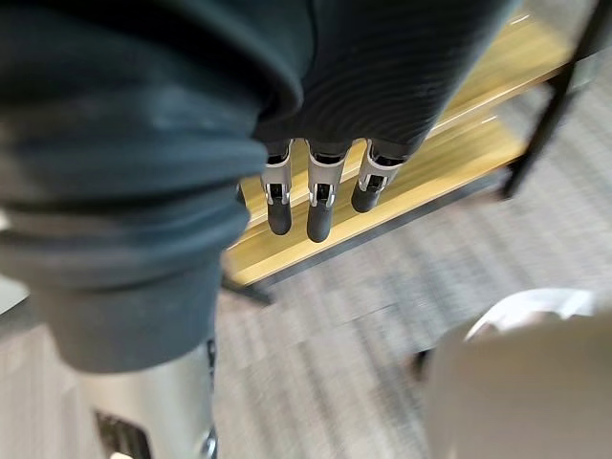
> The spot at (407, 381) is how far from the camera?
0.509 m.
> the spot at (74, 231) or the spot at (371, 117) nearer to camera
The spot at (74, 231).
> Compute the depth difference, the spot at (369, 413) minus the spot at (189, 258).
0.458 m.
